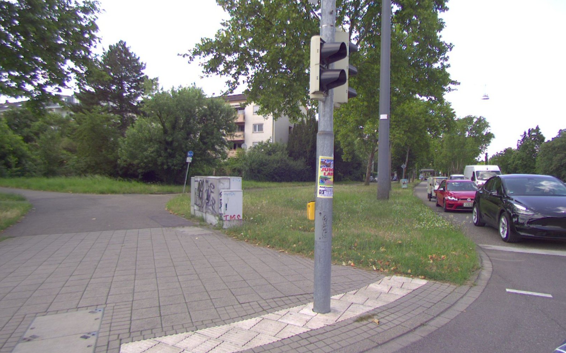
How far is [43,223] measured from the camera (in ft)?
34.9

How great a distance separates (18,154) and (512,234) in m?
44.1

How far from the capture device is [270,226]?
8.98 meters

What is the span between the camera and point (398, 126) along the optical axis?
1394 inches

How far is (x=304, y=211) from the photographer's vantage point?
12.3 meters

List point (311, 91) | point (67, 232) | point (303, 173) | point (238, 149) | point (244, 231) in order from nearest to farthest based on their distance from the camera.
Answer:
point (311, 91), point (244, 231), point (67, 232), point (303, 173), point (238, 149)

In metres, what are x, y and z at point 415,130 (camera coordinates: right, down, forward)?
(16.35, -5.42, 42.87)

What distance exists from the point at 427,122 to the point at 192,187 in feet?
105

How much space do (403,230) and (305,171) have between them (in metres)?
42.0

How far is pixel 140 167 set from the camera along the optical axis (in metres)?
31.7

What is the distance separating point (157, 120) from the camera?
27.6m

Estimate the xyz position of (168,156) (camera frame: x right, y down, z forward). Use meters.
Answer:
(-9.25, -1.58, 28.45)

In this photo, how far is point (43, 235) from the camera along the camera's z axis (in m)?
8.87

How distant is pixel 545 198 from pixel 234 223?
25.3 feet

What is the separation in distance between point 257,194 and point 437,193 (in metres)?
9.90

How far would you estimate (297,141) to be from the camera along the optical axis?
5060 cm

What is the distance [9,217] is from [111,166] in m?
22.8

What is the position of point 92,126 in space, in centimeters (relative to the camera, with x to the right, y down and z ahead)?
(-1804, -455, 3328)

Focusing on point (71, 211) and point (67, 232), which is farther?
point (71, 211)

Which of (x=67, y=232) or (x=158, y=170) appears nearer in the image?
(x=67, y=232)

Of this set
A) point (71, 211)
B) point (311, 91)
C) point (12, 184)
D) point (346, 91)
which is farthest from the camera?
point (12, 184)

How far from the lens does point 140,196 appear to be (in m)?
21.3

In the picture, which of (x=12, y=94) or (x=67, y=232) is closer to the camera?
(x=67, y=232)
